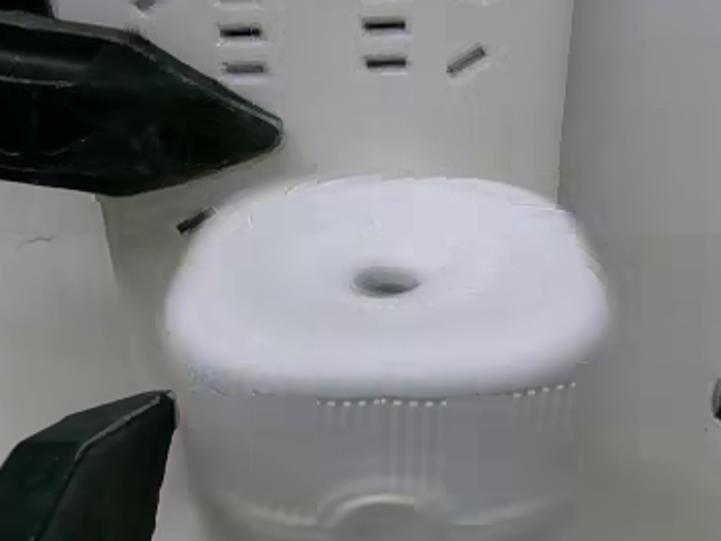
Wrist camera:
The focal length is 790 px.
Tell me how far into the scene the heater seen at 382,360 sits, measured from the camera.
8.5 centimetres
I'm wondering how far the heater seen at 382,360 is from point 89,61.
7.9 centimetres
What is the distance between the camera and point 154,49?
13.8 centimetres
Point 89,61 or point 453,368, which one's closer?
point 453,368
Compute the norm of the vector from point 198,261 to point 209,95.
3.5 centimetres
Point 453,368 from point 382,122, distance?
7.4 centimetres
